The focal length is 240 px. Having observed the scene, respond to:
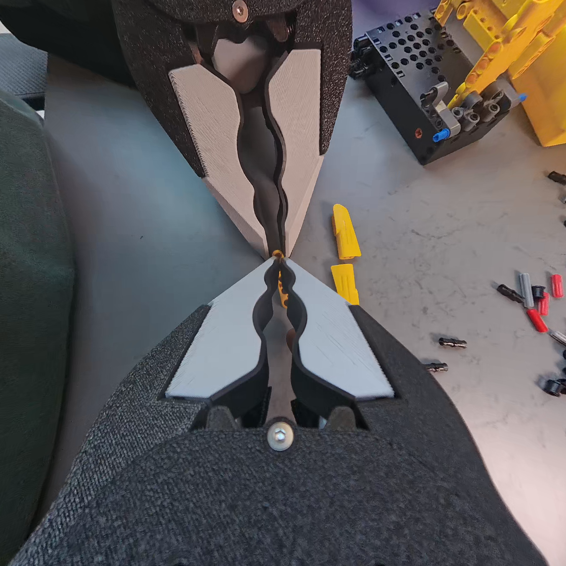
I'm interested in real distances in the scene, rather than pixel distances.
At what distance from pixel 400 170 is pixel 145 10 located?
17.0cm

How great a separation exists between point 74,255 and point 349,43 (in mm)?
199

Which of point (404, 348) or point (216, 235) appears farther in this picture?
point (216, 235)

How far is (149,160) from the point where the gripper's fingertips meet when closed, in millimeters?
127

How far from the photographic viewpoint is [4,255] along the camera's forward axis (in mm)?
119

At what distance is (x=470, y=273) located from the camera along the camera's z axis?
6.63 inches

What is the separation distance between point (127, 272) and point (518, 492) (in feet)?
0.922

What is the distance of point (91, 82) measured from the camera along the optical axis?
18.7cm

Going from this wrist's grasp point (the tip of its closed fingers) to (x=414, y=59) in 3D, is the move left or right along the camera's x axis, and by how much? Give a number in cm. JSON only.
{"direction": "right", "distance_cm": 9.7}

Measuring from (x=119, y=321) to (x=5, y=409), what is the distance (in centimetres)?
6.0

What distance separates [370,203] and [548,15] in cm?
11.5

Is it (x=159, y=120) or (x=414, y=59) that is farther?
(x=414, y=59)

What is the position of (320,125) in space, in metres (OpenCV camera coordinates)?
(0.019, -0.077, 0.116)

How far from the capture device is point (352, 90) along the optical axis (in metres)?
0.194

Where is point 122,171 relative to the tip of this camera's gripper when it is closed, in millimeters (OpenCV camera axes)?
(-118, -67, 21)

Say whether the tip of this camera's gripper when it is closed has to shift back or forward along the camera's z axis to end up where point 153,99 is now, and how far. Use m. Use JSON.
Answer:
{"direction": "back", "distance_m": 0.053}

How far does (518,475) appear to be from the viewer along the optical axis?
145 millimetres

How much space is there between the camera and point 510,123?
0.193m

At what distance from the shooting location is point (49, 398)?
0.130 meters

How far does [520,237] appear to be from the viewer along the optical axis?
0.175 metres

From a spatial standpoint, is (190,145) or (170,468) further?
(190,145)

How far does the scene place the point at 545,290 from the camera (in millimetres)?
168

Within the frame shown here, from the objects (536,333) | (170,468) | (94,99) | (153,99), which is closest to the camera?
(170,468)

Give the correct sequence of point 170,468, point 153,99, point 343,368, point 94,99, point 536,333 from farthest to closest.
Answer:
point 94,99, point 536,333, point 153,99, point 343,368, point 170,468

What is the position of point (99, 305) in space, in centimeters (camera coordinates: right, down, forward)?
(-12.0, 1.5, 15.5)

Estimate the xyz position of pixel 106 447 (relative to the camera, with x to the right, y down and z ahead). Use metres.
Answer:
(-0.039, 0.037, 0.053)

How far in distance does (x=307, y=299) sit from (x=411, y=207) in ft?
0.432
